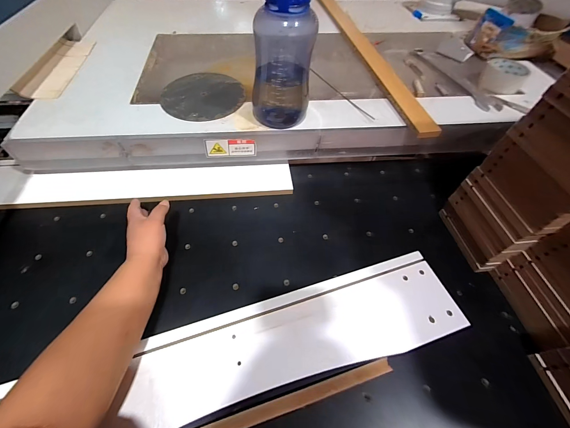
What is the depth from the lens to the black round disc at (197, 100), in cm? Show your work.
Opposite edges: (159, 101), (246, 95)
Real size across the line of sight ≈ 19.1 cm
Size in the image = √((246 − 159)² + (101 − 95)²) = 87 px
Focal length ≈ 270 px
Distance from the camera = focal length × real size ÷ size in the image = 270 × 19.1 ÷ 87 = 59.3 cm
